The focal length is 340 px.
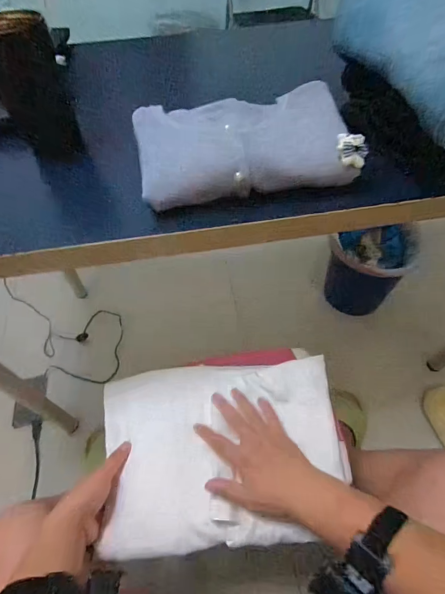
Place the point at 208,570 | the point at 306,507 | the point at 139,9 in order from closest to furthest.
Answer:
the point at 306,507 → the point at 208,570 → the point at 139,9

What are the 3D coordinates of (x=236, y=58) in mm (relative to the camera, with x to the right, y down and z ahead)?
(32, -562, 797)

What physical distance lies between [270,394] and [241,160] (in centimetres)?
33.0

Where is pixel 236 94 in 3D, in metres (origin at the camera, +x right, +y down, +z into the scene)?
(0.035, -0.504, 0.841)

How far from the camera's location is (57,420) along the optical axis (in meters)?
0.90

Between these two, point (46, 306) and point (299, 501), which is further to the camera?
point (46, 306)

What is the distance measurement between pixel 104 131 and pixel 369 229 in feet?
2.56

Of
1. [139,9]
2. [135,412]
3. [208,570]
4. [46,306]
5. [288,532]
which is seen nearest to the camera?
[288,532]

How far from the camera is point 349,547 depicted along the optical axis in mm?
340

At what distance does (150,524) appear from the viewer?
17.39 inches

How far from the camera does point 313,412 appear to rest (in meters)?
0.49

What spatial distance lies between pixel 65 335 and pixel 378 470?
0.95 m

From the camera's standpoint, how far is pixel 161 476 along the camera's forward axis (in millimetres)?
472

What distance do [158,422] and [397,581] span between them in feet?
1.09

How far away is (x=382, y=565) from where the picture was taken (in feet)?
1.04

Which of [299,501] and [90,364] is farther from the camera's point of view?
[90,364]

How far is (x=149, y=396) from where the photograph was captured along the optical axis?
0.52 m

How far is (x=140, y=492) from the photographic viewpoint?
465 mm

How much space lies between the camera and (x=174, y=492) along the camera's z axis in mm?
460

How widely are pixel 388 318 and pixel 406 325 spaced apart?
0.195 feet

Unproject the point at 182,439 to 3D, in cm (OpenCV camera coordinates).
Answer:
(-5.7, 20.6, 49.0)

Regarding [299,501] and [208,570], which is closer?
[299,501]

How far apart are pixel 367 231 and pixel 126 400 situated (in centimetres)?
85.4
